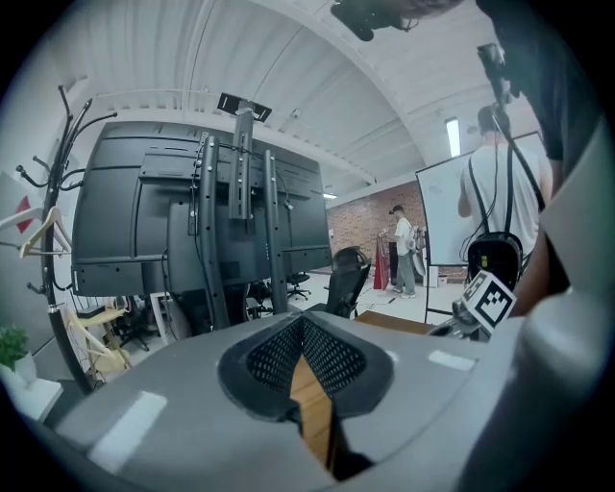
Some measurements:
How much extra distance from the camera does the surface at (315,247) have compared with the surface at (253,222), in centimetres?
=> 21.3 centimetres
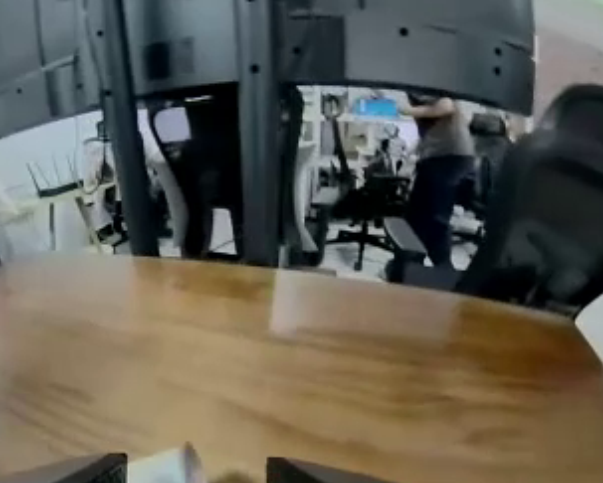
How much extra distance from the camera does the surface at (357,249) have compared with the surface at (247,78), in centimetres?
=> 215.7 centimetres
